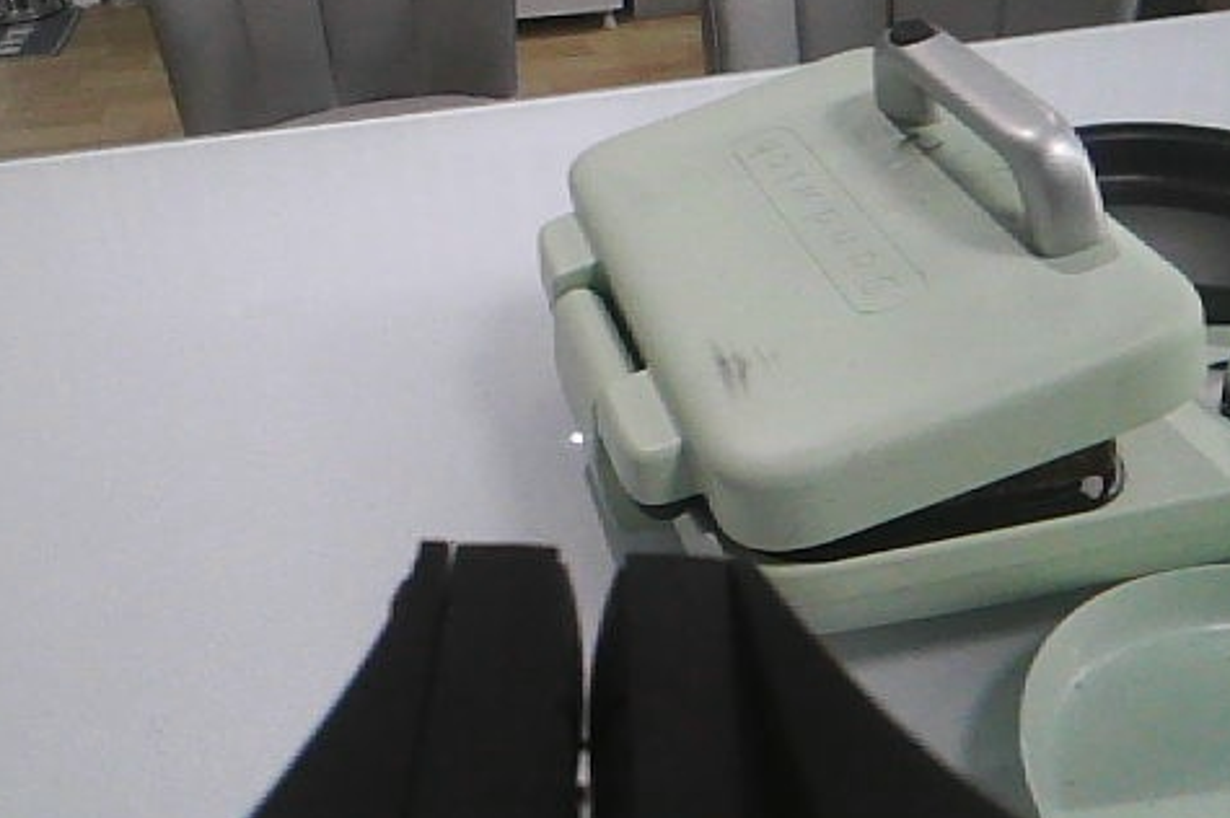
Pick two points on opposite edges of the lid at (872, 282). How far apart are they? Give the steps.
Actual size ≈ 20.0 cm
Endpoints: (568, 395), (1097, 200)
Size in the image = √((1097 − 568)² + (395 − 200)²) = 564 px
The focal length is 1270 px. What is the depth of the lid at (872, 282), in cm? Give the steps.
Distance = focal length × actual size / size in the image = 1270 × 20.0 / 564 = 45.0 cm
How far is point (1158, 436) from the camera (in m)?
0.440
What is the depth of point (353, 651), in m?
0.456
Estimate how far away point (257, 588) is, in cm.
48.8
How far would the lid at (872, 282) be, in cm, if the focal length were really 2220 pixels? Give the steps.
Distance = focal length × actual size / size in the image = 2220 × 20.0 / 564 = 78.7 cm
